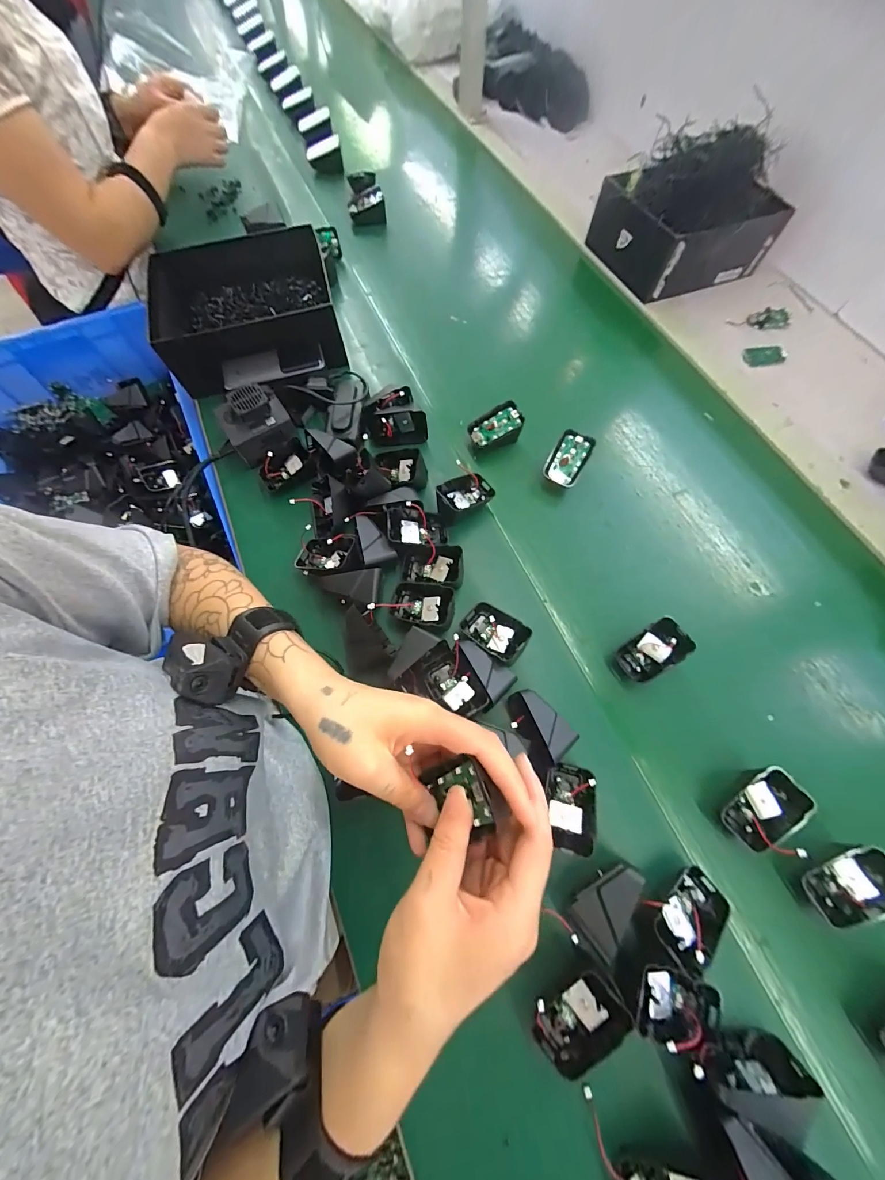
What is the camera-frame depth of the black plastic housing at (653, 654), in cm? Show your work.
Opposite edges: (620, 676), (683, 631)
Real size parallel to the image plane ≈ 7.9 cm
Apparent size = √((683 - 620)² + (676 - 631)²) = 77 px
Focal length ≈ 380 px
Distance from the camera = focal length × real size / apparent size = 380 × 7.9 / 77 = 39.0 cm
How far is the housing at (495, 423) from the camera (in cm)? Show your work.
Opposite edges: (470, 447), (522, 413)
Real size parallel to the image plane ≈ 8.1 cm
Apparent size = √((522 - 470)² + (447 - 413)²) = 62 px
Distance from the camera = focal length × real size / apparent size = 380 × 8.1 / 62 = 49.6 cm
